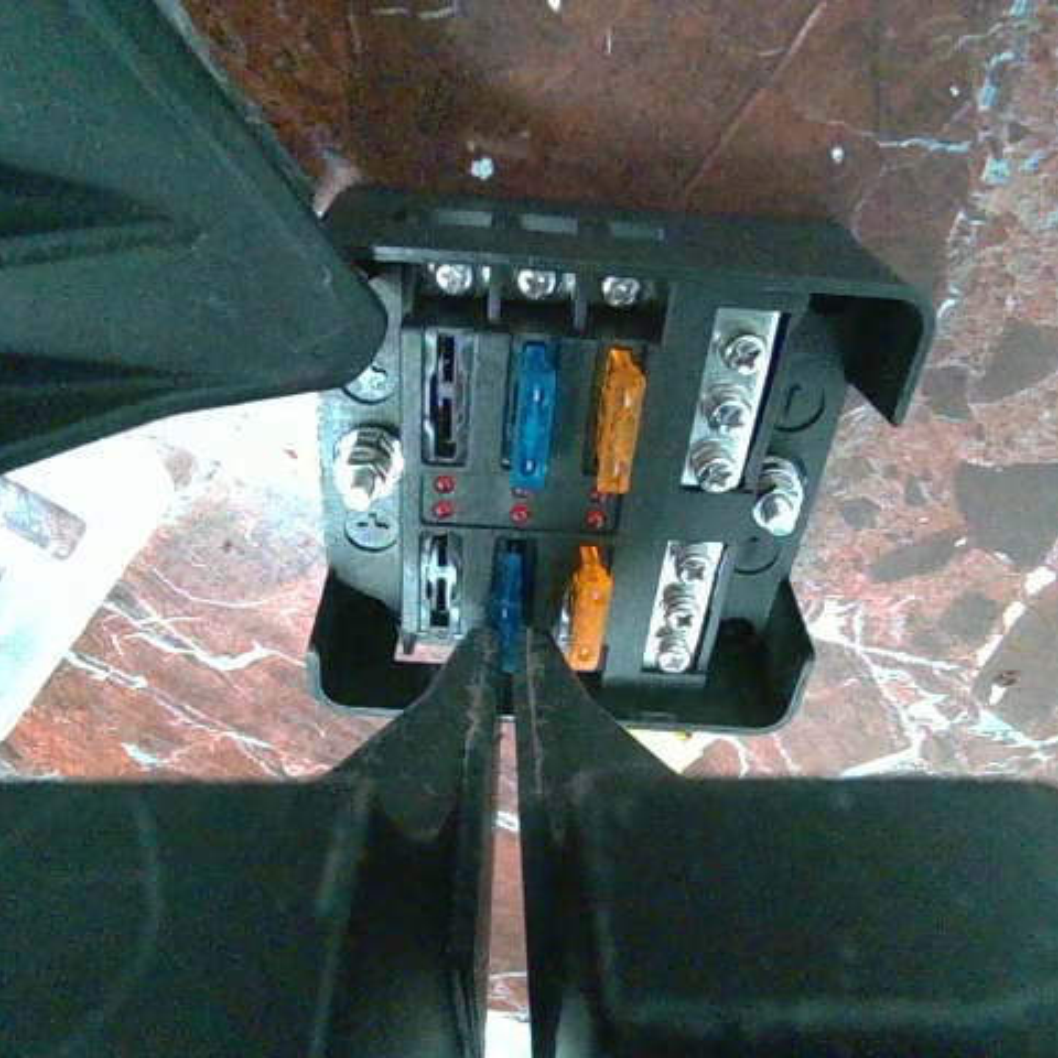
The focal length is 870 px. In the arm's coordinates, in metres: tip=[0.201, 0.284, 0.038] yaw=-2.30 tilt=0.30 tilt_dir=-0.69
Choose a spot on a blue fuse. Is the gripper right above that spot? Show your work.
Blue fuse: pixel (536, 364)
Spot straight below the gripper: (489, 544)
Error right in the image: about 0.009 m
Error up in the image: about 0.050 m
Image right, in the arm's axes = (cos(yaw), sin(yaw)) = (cos(-2.30), sin(-2.30)) = (-0.666, -0.746)
Image up, in the arm's axes = (-sin(yaw), cos(yaw)) = (0.746, -0.666)
Move = error right * image right + error up * image up = 0.009 * (-0.666, -0.746) + 0.050 * (0.746, -0.666) = (0.031, -0.040) m
Goal = tip + move = (0.201, 0.284) + (0.031, -0.040) = (0.232, 0.244) m
Distance to move = sqrt(0.031^2 + (-0.040)^2) = 0.051 m
Lined up (within 0.02 m)? 0.051 >= 0.02, so no
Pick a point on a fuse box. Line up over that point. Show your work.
Fuse box: pixel (580, 441)
Spot straight below the gripper: (489, 544)
Error right in the image: about 0.016 m
Error up in the image: about 0.036 m
Image right, in the arm's axes = (cos(yaw), sin(yaw)) = (cos(-2.30), sin(-2.30)) = (-0.666, -0.746)
Image up, in the arm's axes = (-sin(yaw), cos(yaw)) = (0.746, -0.666)
Move = error right * image right + error up * image up = 0.016 * (-0.666, -0.746) + 0.036 * (0.746, -0.666) = (0.016, -0.036) m
Goal = tip + move = (0.201, 0.284) + (0.016, -0.036) = (0.217, 0.248) m
Distance to move = sqrt(0.016^2 + (-0.036)^2) = 0.039 m
Lined up before the move (within 0.02 m)? 0.039 >= 0.02, so no
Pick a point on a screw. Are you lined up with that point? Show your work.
Screw: pixel (713, 461)
Spot straight below the gripper: (489, 544)
Error right in the image: about 0.035 m
Error up in the image: about 0.034 m
Image right, in the arm's axes = (cos(yaw), sin(yaw)) = (cos(-2.30), sin(-2.30)) = (-0.666, -0.746)
Image up, in the arm's axes = (-sin(yaw), cos(yaw)) = (0.746, -0.666)
Move = error right * image right + error up * image up = 0.035 * (-0.666, -0.746) + 0.034 * (0.746, -0.666) = (0.002, -0.049) m
Goal = tip + move = (0.201, 0.284) + (0.002, -0.049) = (0.203, 0.235) m
Distance to move = sqrt(0.002^2 + (-0.049)^2) = 0.049 m
Lined up (within 0.02 m)? 0.049 >= 0.02, so no
